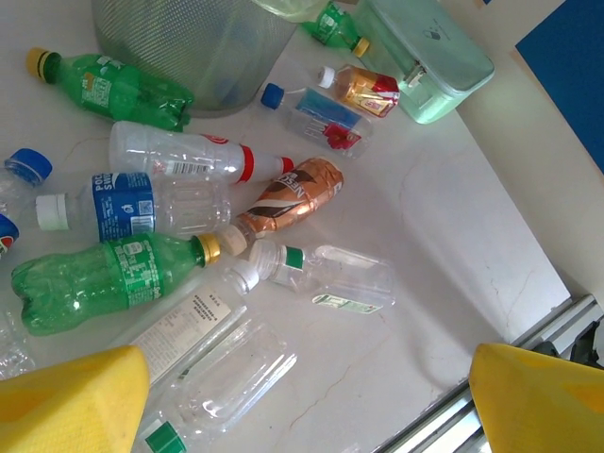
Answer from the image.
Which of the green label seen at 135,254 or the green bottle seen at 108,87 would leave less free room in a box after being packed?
the green bottle
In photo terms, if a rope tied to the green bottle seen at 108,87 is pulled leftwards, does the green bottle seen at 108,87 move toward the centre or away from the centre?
away from the centre
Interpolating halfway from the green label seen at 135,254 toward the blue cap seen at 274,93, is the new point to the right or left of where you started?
right
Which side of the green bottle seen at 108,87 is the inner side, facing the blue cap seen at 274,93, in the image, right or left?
right
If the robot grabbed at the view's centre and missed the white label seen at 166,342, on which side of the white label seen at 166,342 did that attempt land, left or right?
right
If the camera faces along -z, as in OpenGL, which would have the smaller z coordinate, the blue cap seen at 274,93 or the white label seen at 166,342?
the blue cap
